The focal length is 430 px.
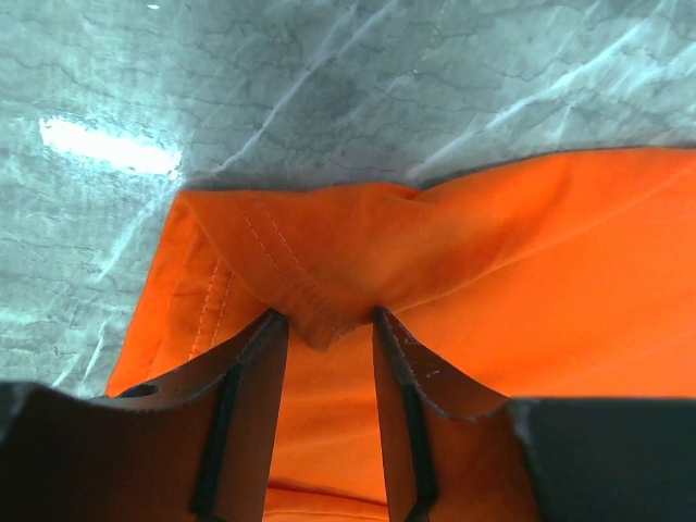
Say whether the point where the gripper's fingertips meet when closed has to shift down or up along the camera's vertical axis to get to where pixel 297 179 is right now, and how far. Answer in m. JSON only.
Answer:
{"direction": "up", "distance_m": 0.043}

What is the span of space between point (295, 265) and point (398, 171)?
45 mm

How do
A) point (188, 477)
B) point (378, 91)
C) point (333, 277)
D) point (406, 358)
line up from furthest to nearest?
point (333, 277) → point (378, 91) → point (406, 358) → point (188, 477)

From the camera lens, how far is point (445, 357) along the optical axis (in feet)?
0.585

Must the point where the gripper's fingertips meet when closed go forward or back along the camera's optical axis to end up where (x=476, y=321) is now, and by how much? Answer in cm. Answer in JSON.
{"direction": "forward", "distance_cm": 2.1}

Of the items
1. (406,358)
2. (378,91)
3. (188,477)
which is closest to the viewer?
(188,477)

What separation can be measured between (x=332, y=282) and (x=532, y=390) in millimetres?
120

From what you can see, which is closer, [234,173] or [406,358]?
[406,358]

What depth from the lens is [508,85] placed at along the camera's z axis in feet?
0.416

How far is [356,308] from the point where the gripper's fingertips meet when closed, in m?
0.010

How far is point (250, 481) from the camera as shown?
95 mm

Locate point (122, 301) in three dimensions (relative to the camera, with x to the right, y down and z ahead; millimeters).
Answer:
(-74, 13, 139)

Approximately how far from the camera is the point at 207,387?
3.00 inches

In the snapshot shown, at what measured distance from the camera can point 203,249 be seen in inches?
5.24

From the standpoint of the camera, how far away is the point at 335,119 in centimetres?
12.2

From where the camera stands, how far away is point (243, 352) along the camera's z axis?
9.8cm

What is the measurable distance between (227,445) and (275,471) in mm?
136

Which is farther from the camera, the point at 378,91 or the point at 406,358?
the point at 378,91

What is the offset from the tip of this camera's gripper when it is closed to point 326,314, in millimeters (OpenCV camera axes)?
(-1, 1, 4)

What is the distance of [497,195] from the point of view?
0.139 metres

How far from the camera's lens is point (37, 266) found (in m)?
0.128

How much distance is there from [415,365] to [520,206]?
81mm

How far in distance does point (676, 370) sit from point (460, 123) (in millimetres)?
190

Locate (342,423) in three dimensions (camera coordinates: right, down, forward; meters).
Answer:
(-0.002, 0.070, 0.186)

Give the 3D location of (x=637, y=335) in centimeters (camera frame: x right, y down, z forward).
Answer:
(13.6, 3.4, 19.7)

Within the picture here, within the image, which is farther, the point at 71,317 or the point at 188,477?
the point at 71,317

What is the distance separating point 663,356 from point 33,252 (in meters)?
0.270
